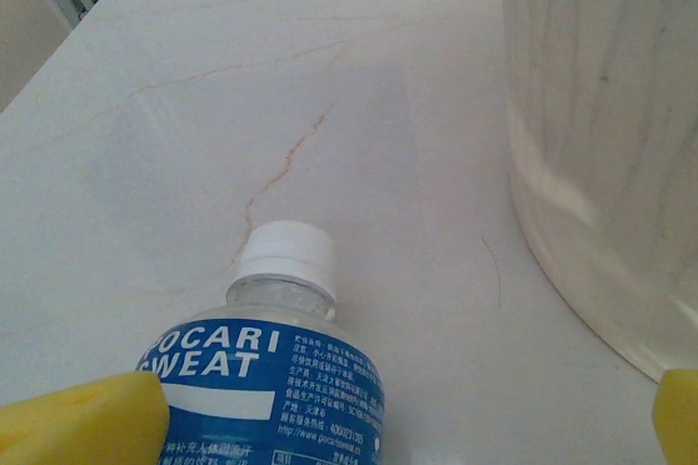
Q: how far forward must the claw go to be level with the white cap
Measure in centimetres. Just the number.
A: 5.4
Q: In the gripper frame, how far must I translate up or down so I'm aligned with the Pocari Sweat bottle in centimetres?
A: down by 0.6
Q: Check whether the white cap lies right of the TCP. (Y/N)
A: N
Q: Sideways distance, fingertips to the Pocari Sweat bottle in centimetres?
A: left by 2.7
